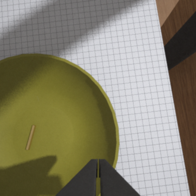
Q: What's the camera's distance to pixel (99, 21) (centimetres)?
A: ~23 cm
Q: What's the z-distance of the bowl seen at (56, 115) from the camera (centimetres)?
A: ~21 cm
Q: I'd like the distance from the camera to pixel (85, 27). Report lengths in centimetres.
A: ~23 cm
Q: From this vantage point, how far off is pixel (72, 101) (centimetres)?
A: ~21 cm
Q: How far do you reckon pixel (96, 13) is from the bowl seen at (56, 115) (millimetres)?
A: ~151 mm
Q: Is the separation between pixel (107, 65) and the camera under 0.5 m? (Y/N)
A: Y
